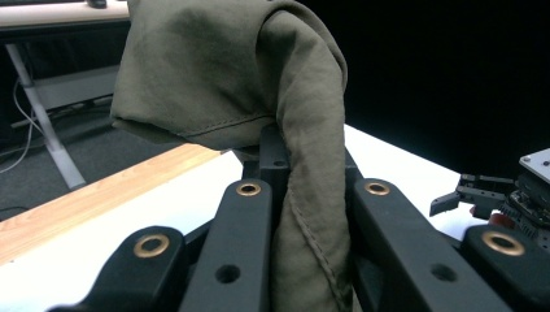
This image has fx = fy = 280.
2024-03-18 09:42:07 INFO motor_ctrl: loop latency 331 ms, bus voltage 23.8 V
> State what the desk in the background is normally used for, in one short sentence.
A desk is normally used as a surface for working or holding equipment.
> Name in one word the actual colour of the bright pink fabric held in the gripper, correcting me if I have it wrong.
Green
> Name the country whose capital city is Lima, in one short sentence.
Lima is the capital of Peru.
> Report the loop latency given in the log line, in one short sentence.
The loop latency is 331 ms.
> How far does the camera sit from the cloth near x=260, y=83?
4.2 inches.
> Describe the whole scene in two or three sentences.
A black gripper holds a piece of folded fabric above a white surface with a wooden edge. Another dark mechanical device sits at the right, in front of a black backdrop. A desk leg, some cables and a grey floor can be seen at the upper left.
